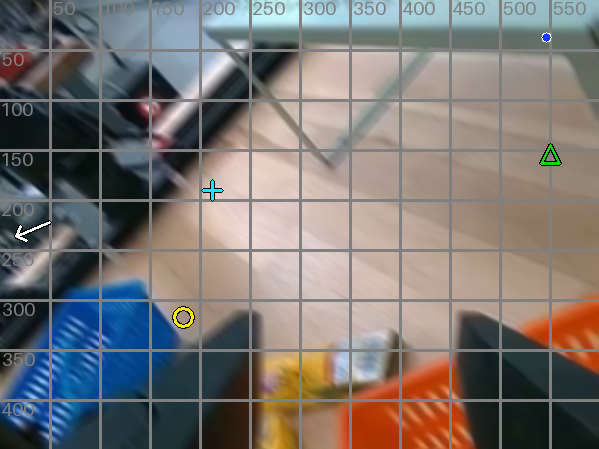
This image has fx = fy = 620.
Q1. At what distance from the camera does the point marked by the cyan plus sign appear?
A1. about 0.636 metres

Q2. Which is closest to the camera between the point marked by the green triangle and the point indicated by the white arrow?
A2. the point marked by the green triangle

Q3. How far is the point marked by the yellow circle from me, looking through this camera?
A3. about 0.518 metres

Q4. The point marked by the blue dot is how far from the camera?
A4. about 0.207 metres

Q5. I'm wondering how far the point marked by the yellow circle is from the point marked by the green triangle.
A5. about 0.309 metres

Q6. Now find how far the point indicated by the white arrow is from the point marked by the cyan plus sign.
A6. about 2.764 metres

